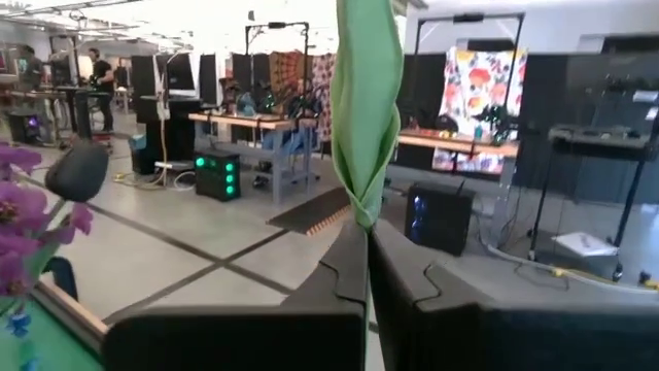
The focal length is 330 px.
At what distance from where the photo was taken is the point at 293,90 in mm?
3566

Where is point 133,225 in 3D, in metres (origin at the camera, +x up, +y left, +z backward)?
(-0.350, 1.586, -2.712)

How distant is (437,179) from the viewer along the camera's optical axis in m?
2.87

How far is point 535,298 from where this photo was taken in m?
2.07

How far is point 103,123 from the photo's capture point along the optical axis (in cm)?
442.3

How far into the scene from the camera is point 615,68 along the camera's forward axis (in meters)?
1.90

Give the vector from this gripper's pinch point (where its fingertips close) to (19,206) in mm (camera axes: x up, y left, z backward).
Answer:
(6, 165, -57)

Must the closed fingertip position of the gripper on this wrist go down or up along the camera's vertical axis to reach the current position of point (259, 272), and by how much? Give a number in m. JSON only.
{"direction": "down", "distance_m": 0.566}

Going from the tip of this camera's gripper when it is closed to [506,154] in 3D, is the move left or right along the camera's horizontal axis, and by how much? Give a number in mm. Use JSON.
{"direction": "right", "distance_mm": 1237}

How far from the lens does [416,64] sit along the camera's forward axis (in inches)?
131.75

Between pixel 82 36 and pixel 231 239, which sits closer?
pixel 231 239

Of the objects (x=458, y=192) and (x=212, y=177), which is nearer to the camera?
(x=458, y=192)

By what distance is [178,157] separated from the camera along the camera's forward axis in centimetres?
388.0

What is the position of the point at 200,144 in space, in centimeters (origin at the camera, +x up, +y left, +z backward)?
(40.7, 138.6, -363.0)

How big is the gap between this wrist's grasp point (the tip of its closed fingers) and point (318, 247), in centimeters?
245.8

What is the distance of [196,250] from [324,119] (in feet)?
6.86

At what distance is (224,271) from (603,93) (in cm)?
252.9

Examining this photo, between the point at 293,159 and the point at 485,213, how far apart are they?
193.2cm

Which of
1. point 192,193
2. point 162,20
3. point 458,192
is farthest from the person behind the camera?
point 162,20

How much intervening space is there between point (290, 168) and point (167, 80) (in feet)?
5.54

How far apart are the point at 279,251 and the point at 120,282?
99.5 cm

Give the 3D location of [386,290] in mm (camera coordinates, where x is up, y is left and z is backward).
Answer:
(-25, -14, -77)

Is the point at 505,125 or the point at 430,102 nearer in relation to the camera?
the point at 505,125

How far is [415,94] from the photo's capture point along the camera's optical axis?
3408 millimetres

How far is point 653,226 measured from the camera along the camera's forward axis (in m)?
3.24

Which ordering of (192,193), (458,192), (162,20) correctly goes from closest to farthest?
1. (458,192)
2. (192,193)
3. (162,20)

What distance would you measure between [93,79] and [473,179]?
4668mm
